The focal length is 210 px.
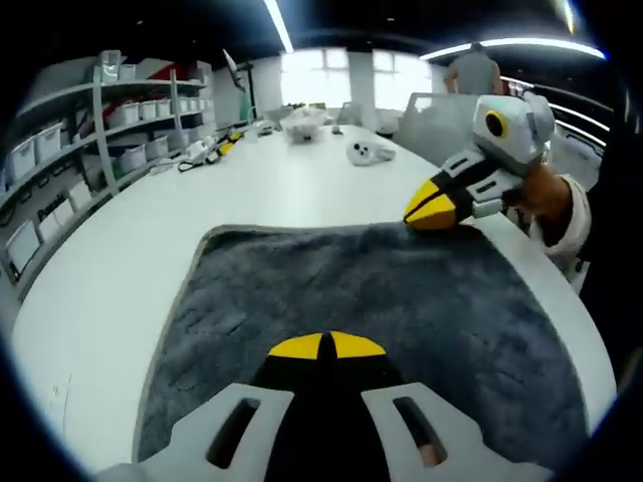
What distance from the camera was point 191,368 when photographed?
102 millimetres

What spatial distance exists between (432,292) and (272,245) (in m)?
0.150

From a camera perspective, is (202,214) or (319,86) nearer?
(202,214)

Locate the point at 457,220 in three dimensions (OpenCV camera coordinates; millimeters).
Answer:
(124, -18, 172)

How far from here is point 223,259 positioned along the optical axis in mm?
190

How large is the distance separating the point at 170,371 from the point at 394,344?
154 mm

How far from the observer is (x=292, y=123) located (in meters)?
0.678

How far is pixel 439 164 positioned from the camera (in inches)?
28.80

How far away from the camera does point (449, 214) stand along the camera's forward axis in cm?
16.8

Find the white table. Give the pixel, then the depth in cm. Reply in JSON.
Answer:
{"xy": [271, 186], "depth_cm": 36.9}

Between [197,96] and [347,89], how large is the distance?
3504 millimetres

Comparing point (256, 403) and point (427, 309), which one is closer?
point (256, 403)

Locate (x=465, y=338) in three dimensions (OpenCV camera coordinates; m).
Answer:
(0.097, 0.068, 0.112)

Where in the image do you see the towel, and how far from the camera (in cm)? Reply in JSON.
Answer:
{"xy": [352, 321], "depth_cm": 13.6}

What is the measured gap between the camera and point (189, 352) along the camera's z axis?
0.112 meters

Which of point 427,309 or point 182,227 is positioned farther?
point 182,227

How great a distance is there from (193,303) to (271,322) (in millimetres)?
74

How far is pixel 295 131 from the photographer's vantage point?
27.59 inches

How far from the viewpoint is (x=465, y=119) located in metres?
0.566
